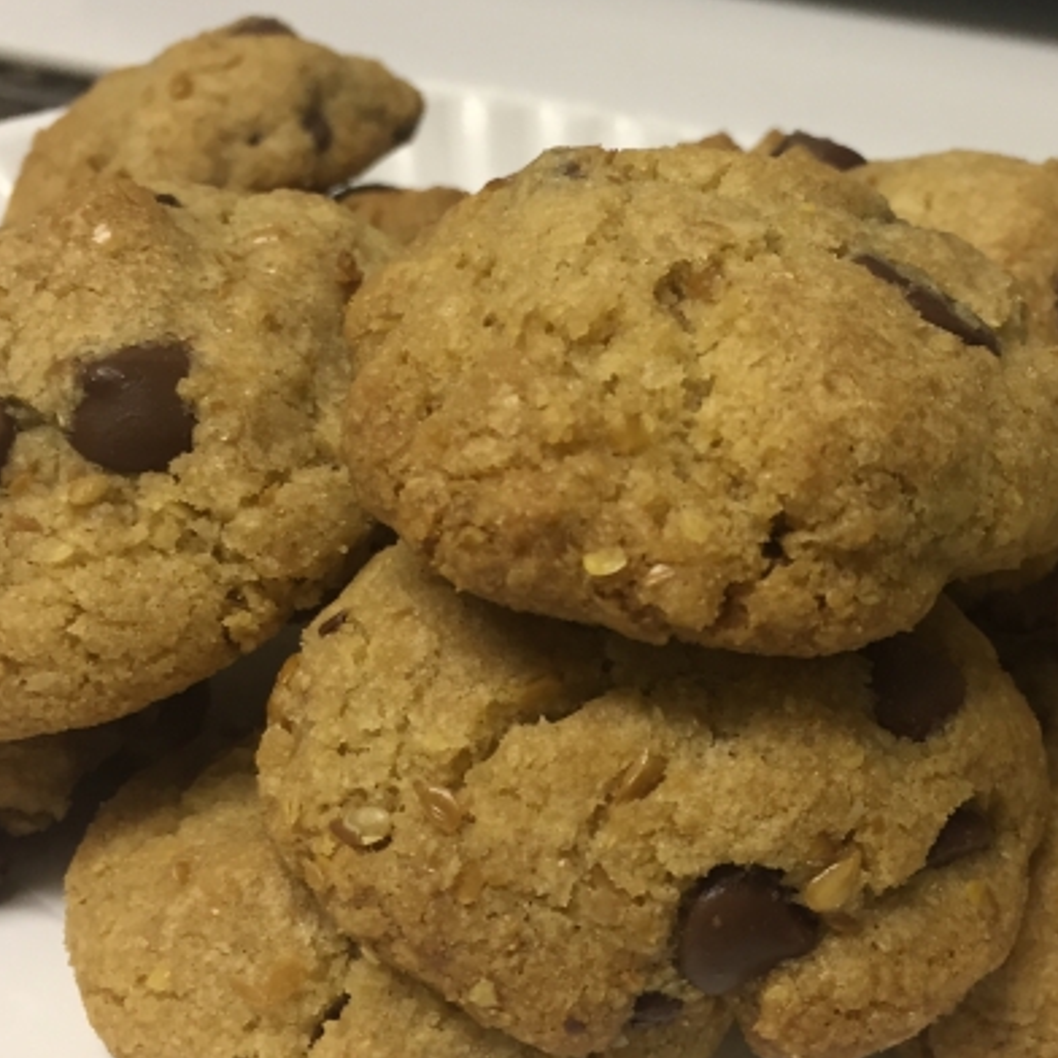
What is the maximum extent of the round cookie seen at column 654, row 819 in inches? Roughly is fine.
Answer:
Roughly 2 inches.
